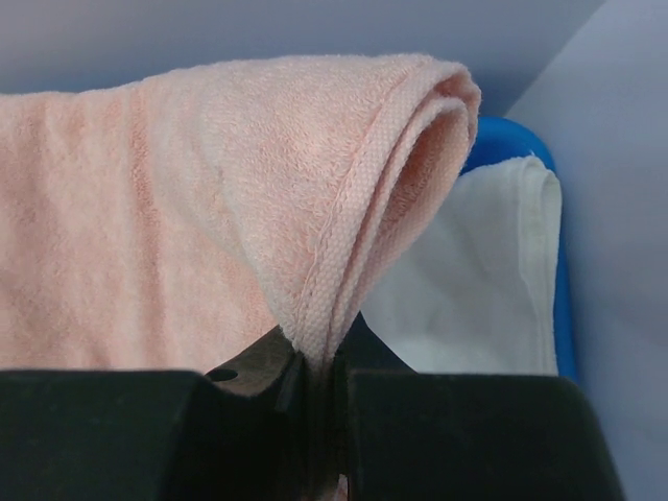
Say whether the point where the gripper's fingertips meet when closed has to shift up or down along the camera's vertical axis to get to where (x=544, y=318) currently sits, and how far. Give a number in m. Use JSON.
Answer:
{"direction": "down", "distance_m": 0.025}

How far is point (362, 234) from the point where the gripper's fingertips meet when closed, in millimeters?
63

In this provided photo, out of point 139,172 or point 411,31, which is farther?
point 411,31

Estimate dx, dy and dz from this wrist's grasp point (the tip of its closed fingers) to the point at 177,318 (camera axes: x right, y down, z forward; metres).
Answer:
(-0.070, 0.014, 0.038)

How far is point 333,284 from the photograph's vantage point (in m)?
0.09

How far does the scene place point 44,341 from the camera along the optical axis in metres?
0.20

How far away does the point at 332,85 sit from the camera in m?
0.10

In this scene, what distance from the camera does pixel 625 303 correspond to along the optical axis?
0.754 ft

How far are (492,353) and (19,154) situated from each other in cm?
29.8

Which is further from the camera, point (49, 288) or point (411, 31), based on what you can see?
point (411, 31)

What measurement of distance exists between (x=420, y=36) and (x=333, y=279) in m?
0.22

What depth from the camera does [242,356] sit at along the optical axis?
0.282 feet

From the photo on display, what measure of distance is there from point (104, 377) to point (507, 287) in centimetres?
26.7

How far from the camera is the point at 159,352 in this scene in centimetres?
19.1

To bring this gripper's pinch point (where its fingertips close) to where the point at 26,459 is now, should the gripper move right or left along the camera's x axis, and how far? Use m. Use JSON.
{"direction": "left", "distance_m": 0.018}

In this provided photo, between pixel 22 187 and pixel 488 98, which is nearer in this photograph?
pixel 22 187

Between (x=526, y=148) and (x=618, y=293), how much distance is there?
0.12 meters

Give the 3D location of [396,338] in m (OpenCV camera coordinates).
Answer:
(0.038, 0.063, 0.290)

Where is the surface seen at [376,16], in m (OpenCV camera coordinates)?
(0.019, -0.134, 0.233)

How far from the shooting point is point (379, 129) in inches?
3.55

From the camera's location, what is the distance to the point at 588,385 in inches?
10.45

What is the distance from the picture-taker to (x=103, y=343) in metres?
0.20

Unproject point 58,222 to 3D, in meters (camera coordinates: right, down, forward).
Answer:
(-0.144, -0.013, 0.206)

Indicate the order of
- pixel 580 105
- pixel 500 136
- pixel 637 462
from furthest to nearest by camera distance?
pixel 500 136, pixel 580 105, pixel 637 462

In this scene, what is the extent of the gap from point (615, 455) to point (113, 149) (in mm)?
332

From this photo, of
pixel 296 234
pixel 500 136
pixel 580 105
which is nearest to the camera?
pixel 296 234

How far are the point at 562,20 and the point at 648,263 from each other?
0.505 ft
